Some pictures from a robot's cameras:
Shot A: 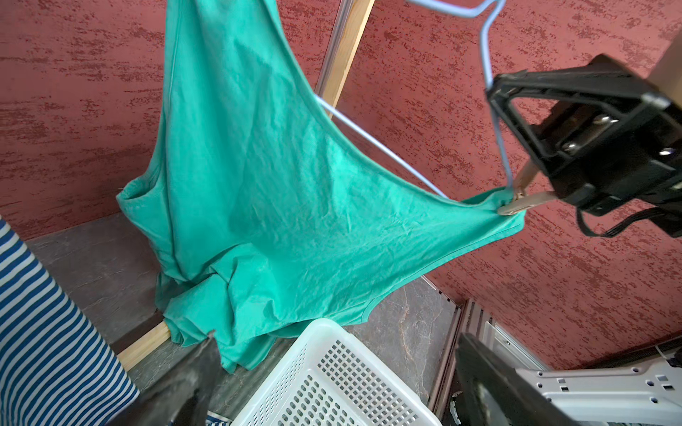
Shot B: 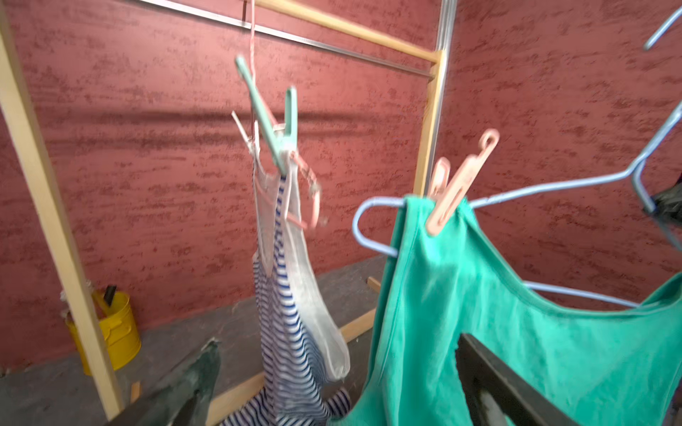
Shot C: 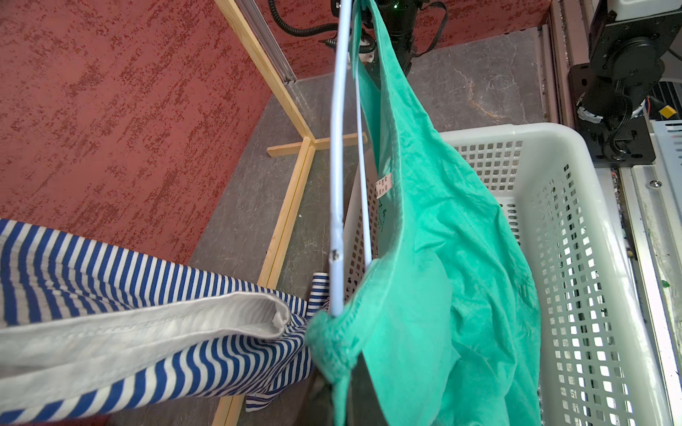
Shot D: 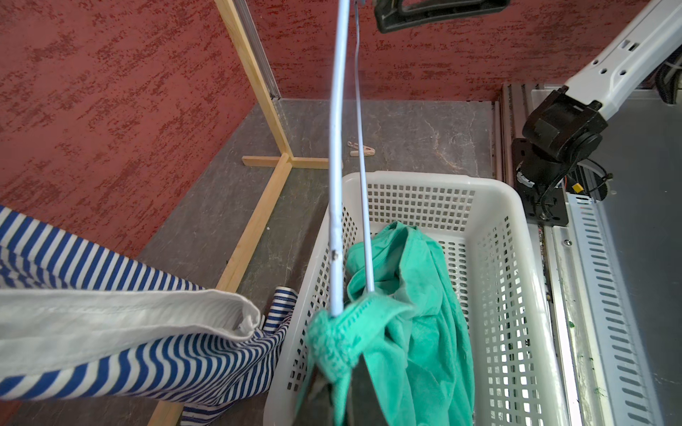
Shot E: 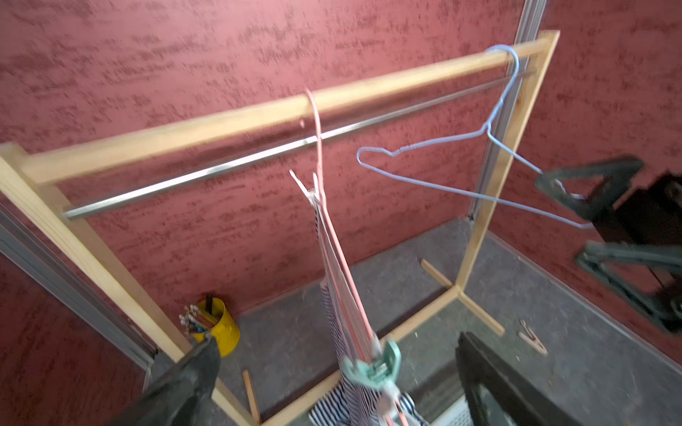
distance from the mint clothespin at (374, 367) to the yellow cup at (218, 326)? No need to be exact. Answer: The segment joining the mint clothespin at (374, 367) and the yellow cup at (218, 326) has a length of 21 inches.
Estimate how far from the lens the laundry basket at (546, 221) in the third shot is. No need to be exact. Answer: The estimated depth of the laundry basket at (546, 221) in the third shot from the camera is 12 inches.
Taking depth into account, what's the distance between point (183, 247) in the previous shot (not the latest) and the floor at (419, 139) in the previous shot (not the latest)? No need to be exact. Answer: The segment joining point (183, 247) in the previous shot (not the latest) and the floor at (419, 139) in the previous shot (not the latest) has a length of 23 inches.
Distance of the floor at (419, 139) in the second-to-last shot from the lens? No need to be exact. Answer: The floor at (419, 139) in the second-to-last shot has a depth from the camera of 23 inches.
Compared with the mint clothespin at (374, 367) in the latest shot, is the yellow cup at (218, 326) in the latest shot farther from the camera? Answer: Yep.
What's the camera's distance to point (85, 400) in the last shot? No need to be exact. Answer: Along the camera's viewing axis, point (85, 400) in the last shot is 19 inches out.
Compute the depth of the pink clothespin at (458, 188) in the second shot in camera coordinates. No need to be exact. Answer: The pink clothespin at (458, 188) in the second shot appears at a camera distance of 7 inches.
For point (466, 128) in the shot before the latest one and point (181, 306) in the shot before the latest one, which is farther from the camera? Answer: Of point (466, 128) in the shot before the latest one and point (181, 306) in the shot before the latest one, the more remote from the camera is point (466, 128) in the shot before the latest one.
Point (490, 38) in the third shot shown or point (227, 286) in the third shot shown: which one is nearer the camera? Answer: Of the two, point (490, 38) in the third shot shown and point (227, 286) in the third shot shown, the one nearest the camera is point (227, 286) in the third shot shown.
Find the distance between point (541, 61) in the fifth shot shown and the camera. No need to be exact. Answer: The distance between the camera and point (541, 61) in the fifth shot shown comes out to 14 inches.
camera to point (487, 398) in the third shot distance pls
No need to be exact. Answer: Point (487, 398) in the third shot appears at a camera distance of 8 inches.
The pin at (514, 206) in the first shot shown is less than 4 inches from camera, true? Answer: Nope.
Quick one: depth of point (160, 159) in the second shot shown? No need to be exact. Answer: The camera sees point (160, 159) in the second shot shown at a depth of 20 inches.
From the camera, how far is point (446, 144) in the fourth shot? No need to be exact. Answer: Looking through the camera, point (446, 144) in the fourth shot is about 22 inches away.
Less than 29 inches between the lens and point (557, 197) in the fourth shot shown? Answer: Yep.
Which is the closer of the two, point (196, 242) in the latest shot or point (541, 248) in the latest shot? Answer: Of point (196, 242) in the latest shot and point (541, 248) in the latest shot, the lower depth value goes to point (196, 242) in the latest shot.
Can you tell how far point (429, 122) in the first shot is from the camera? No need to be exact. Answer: Judging by eye, point (429, 122) in the first shot is 25 inches from the camera.
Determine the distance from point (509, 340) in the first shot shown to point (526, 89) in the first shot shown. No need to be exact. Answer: The segment joining point (509, 340) in the first shot shown and point (526, 89) in the first shot shown has a length of 30 inches.
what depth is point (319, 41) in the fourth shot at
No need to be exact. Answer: In camera coordinates, point (319, 41) in the fourth shot has a depth of 28 inches.
